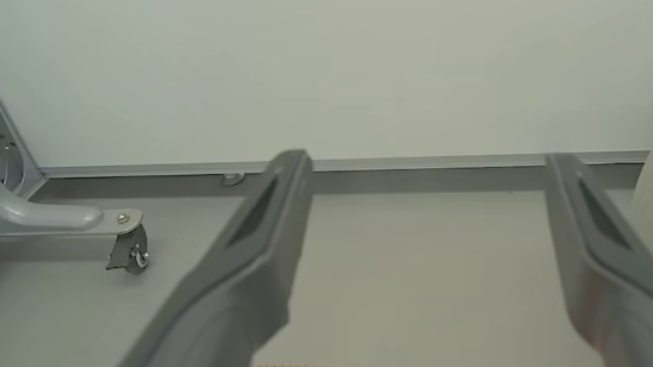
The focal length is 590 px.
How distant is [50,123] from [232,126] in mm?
278

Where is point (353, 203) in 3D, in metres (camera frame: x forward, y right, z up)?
(0.875, 0.041, -0.029)

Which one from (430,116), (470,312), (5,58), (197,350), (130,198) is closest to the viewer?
(197,350)

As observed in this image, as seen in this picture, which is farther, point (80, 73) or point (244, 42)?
point (80, 73)

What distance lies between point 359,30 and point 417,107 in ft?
0.424

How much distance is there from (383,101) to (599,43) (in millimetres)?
280

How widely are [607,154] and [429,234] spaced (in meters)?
0.260

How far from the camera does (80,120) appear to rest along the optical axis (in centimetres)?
88.8

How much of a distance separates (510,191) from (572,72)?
21.3 cm

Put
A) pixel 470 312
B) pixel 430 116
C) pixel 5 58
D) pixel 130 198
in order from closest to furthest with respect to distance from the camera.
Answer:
pixel 470 312, pixel 430 116, pixel 5 58, pixel 130 198

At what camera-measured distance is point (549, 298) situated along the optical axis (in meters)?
0.666

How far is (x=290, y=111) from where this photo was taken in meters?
0.801

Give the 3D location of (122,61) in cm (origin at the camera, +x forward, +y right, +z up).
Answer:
(80.7, -27.0, 16.4)

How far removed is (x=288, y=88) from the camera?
779 millimetres

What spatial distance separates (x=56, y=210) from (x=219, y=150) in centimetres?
22.7

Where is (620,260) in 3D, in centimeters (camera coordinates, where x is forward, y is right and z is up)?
(8.1, 4.2, -1.1)

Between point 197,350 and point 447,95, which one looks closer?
point 197,350

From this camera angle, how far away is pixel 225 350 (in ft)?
0.262

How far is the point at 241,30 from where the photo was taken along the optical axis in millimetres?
740

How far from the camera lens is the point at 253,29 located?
2.414 feet

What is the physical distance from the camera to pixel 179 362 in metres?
0.075

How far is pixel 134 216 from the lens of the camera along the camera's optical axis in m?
0.836
